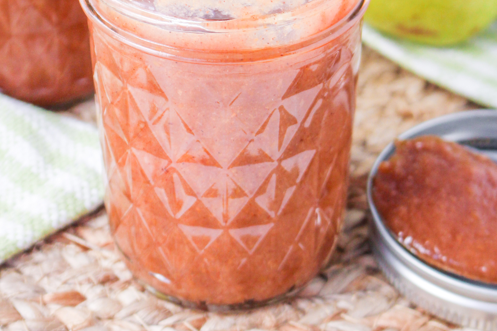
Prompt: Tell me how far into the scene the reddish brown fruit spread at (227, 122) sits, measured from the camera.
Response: 262 millimeters.

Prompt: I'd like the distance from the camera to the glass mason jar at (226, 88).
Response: 257 millimeters.

